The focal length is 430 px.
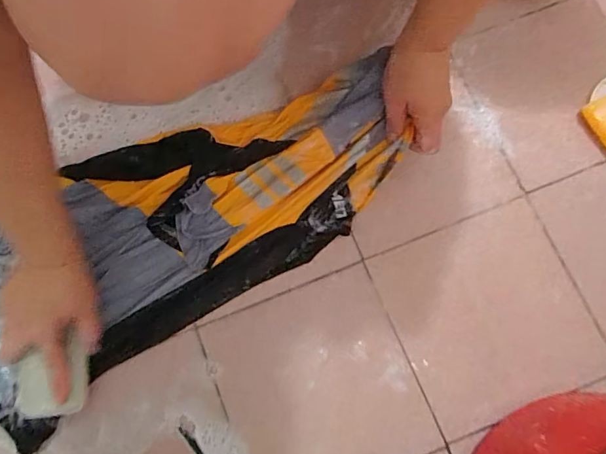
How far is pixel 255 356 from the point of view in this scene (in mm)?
486

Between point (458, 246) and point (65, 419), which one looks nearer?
point (65, 419)

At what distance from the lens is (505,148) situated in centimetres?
54.7

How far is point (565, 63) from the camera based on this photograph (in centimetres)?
58.2

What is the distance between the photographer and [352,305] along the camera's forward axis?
0.51m

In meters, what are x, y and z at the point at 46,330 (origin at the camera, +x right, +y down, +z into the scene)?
(-0.248, 0.100, 0.392)

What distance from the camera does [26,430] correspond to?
1.370ft

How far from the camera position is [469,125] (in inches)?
21.42

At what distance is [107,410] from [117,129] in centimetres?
31.4

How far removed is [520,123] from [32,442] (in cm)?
64.7

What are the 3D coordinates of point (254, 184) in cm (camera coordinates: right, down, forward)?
(-5.7, -4.9, 48.4)

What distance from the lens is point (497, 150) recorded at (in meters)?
0.55

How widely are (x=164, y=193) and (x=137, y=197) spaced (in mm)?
32

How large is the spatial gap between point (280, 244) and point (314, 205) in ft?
0.19

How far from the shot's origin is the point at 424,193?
52.5 cm

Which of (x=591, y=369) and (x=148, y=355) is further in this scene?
(x=591, y=369)

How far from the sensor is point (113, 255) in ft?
1.52

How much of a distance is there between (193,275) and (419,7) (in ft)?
1.12

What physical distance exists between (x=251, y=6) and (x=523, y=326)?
0.46m

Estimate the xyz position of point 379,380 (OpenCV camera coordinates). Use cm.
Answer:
(7.5, 16.1, 50.1)

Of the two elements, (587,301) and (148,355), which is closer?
(148,355)
